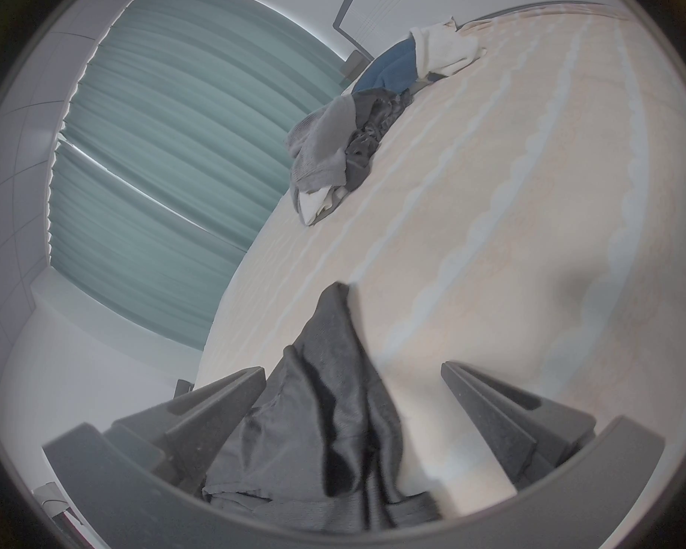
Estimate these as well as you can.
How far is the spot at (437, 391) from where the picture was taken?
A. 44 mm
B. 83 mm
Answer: B. 83 mm
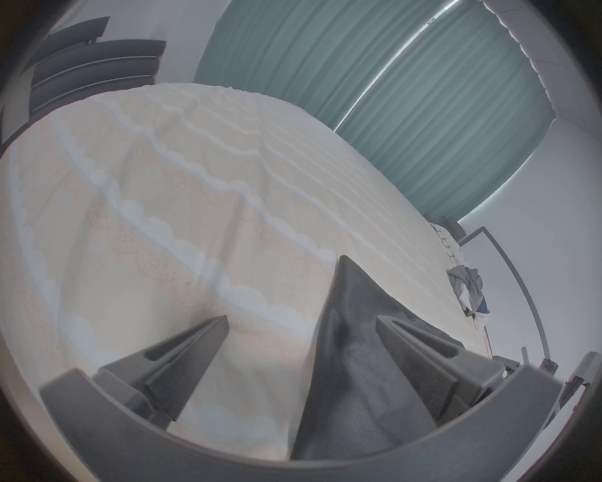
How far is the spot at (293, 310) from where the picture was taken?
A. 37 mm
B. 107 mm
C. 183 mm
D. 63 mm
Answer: B. 107 mm
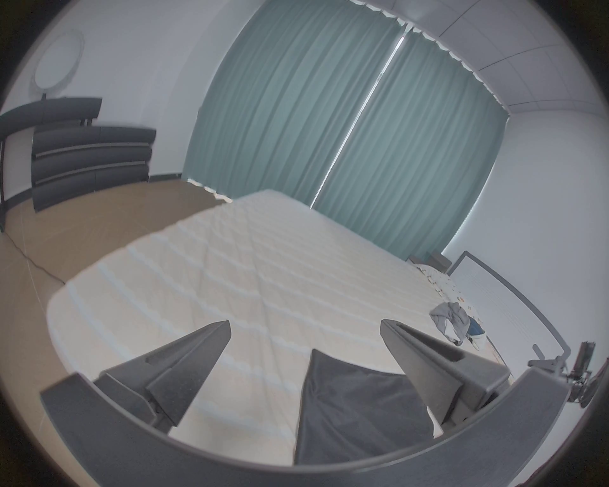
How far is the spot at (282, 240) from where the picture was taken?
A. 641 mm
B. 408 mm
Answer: A. 641 mm
